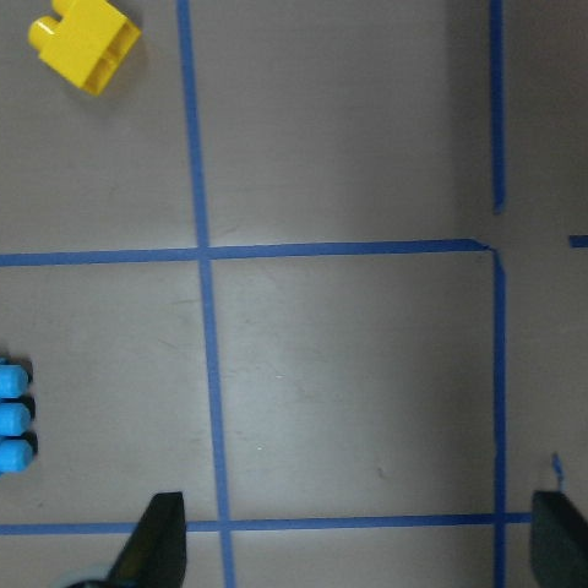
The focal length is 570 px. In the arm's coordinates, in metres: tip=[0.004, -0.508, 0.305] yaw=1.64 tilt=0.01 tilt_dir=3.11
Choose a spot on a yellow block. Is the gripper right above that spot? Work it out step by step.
Yellow block: pixel (85, 45)
Spot straight below the gripper: (335, 327)
Offset right in the image ≈ -0.177 m
Offset up in the image ≈ 0.218 m
Image right, in the arm's axes = (cos(yaw), sin(yaw)) = (cos(1.64), sin(1.64)) = (-0.069, 0.998)
Image up, in the arm's axes = (-sin(yaw), cos(yaw)) = (-0.998, -0.069)
Move = offset right × image right + offset up × image up = -0.177 × (-0.069, 0.998) + 0.218 × (-0.998, -0.069) = (-0.205, -0.192) m
Goal = tip + move = (0.004, -0.508) + (-0.205, -0.192) = (-0.201, -0.700) m
Length of the move = √((-0.205)² + (-0.192)²) = 0.281 m
Lined up (within 0.02 m)? 0.281 ≥ 0.02, so no
